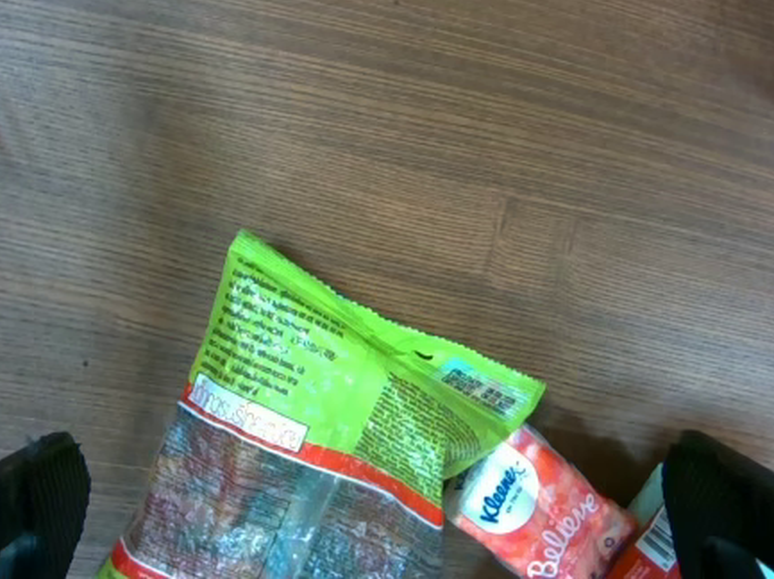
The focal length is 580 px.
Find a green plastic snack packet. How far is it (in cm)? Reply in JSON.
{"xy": [344, 408], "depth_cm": 22.2}
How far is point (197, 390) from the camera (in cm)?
22.8
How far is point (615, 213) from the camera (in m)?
0.286
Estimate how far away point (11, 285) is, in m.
0.242
